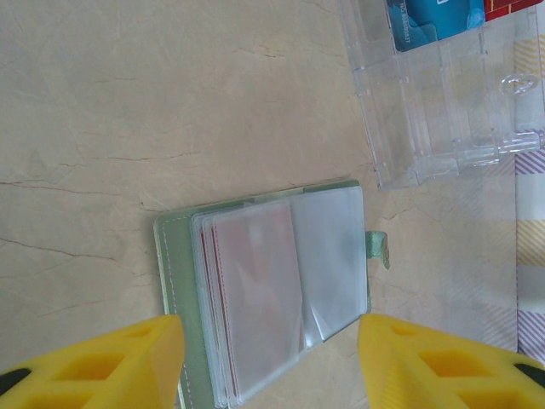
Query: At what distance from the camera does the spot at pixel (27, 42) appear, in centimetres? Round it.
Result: 12
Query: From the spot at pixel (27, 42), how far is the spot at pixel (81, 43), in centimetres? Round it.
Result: 2
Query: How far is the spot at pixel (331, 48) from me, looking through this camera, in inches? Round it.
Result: 9
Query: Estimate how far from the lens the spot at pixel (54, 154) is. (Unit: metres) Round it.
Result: 0.13
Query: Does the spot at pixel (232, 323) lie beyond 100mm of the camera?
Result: yes
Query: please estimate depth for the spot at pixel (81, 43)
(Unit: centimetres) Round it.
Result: 13
